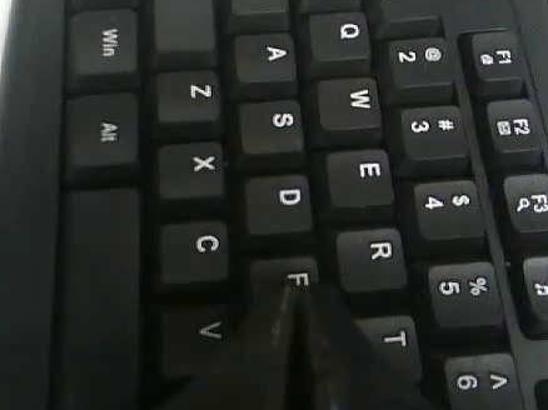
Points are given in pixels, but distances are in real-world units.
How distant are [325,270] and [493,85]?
63 millimetres

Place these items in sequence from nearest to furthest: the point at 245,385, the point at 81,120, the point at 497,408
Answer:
1. the point at 245,385
2. the point at 497,408
3. the point at 81,120

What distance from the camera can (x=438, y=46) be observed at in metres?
0.15

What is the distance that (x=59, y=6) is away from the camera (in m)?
0.16

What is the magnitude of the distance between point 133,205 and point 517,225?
0.09 metres

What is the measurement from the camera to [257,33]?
6.07 inches

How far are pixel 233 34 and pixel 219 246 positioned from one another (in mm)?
56

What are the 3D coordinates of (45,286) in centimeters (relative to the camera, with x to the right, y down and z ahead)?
(-4.9, 1.7, 13.4)

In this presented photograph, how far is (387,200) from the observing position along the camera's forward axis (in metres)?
0.14

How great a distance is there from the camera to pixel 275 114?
14.5cm

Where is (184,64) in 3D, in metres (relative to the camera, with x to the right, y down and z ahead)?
(-0.022, -0.034, 0.150)

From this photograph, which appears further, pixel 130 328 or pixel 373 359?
pixel 130 328

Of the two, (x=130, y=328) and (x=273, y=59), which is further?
(x=273, y=59)

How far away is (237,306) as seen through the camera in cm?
13.1

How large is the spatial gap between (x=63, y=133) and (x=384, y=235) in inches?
3.09

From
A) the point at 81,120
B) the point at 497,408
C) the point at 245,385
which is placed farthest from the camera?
the point at 81,120

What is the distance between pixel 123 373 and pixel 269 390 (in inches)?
2.28

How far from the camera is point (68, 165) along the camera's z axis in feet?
0.47

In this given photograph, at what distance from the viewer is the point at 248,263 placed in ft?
0.44

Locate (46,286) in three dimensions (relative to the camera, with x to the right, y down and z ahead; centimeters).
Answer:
(-4.8, 1.7, 13.4)

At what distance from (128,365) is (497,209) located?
0.09 m

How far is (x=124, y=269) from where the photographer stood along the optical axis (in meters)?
0.13

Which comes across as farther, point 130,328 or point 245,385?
point 130,328
